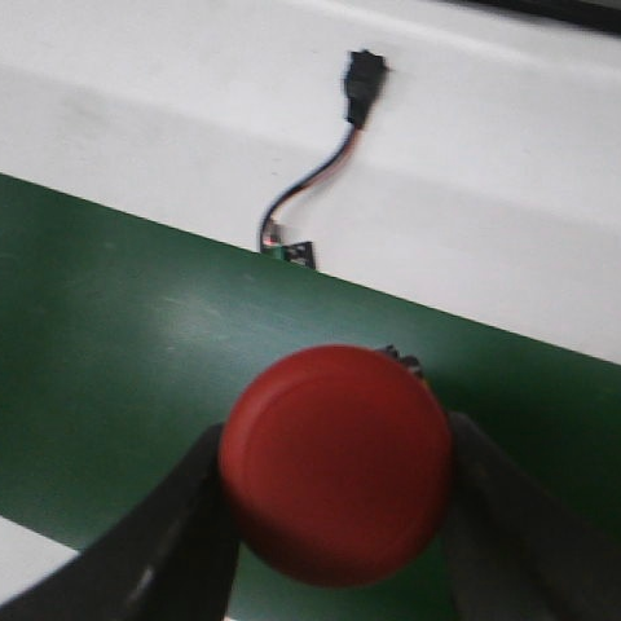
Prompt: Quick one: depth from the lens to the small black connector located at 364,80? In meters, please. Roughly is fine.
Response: Its depth is about 0.33 meters.

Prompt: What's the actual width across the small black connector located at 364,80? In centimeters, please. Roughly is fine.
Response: I'd estimate 2 centimeters.

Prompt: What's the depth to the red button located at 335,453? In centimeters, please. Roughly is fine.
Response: The red button located at 335,453 sits about 9 centimeters away.

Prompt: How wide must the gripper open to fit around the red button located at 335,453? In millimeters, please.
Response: Looks like 35 millimeters.

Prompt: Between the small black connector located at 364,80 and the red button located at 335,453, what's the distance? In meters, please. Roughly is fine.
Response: The distance is about 0.27 meters.

